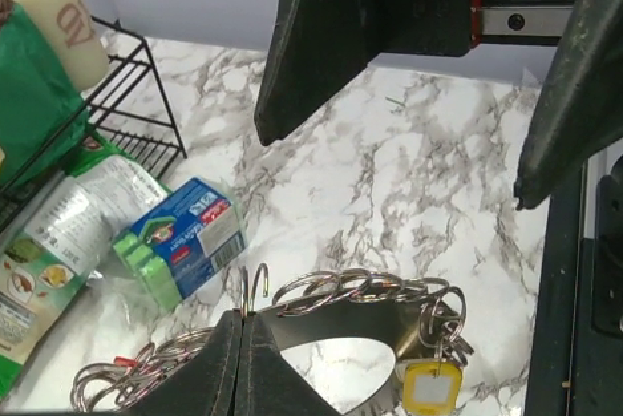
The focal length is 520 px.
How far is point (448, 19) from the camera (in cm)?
19.4
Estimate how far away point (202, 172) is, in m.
0.65
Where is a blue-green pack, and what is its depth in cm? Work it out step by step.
Location: (181, 239)
Endpoints: (138, 279), (231, 202)
Size in pixels = √((231 - 138)² + (279 - 202)²) = 121 px
Physical size ≈ 11.8 cm
Distance = focal length × physical size / size in pixels = 520 × 11.8 / 121 = 50.7 cm
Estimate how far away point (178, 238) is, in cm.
50.4
